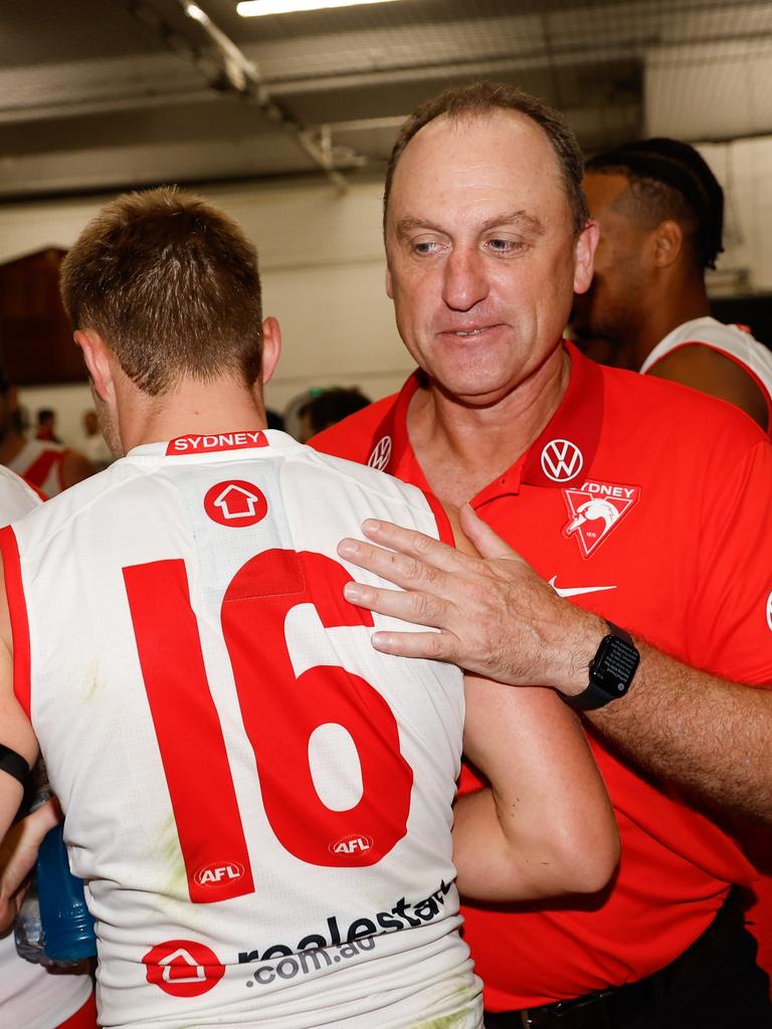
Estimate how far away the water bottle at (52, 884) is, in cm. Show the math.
Edges: (34, 768), (61, 970)
Physical size ≈ 28.5 cm
Size in the image = √((61 − 34)² + (970 − 768)²) = 204 px
Focal length ≈ 1050 px
Distance = focal length × physical size ÷ size in the image = 1050 × 28.5 ÷ 204 = 146.7 cm
